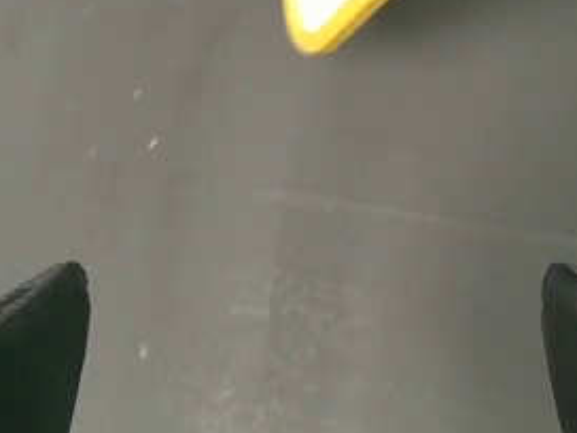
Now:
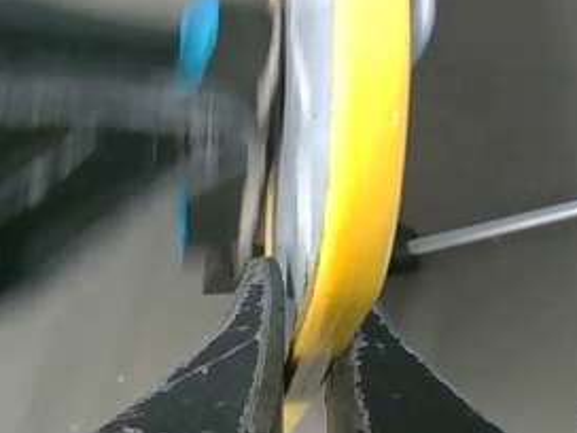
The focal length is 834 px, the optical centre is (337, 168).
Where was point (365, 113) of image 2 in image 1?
moved
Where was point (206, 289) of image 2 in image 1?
out of view
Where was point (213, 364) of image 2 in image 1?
on the gripper
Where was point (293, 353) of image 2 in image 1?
on the gripper
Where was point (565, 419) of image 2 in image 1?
out of view
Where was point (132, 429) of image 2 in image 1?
on the gripper
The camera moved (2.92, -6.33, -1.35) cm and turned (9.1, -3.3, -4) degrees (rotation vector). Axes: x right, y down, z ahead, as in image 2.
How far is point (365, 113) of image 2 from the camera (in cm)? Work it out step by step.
Match in image 1: it moved, so can't triangulate
Depth: about 8.7 cm
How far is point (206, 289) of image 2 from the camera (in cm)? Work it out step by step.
Match in image 1: out of view, so can't triangulate
Depth: about 29.3 cm
